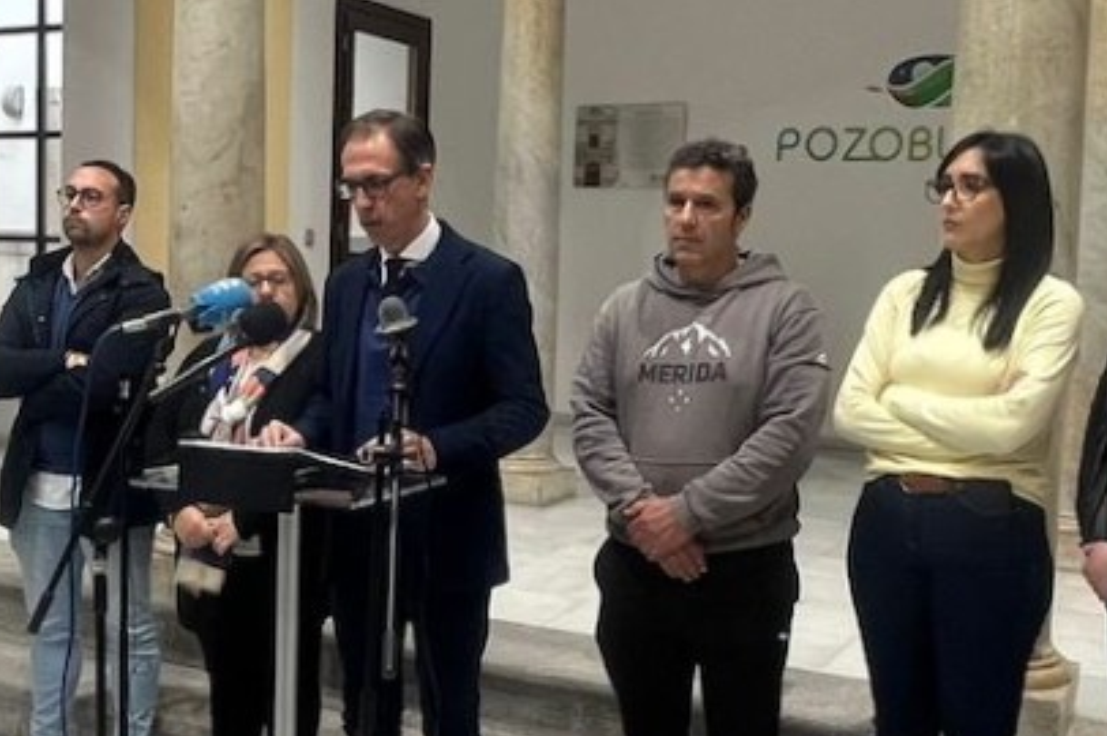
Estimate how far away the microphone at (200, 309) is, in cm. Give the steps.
Edges: (114, 333), (241, 278)
True size across the line of sight ≈ 20.7 cm
Size in the image = √((241 − 114)² + (333 − 278)²) = 138 px
Focal length ≈ 1660 px
Distance = focal length × true size ÷ size in the image = 1660 × 20.7 ÷ 138 = 249.0 cm
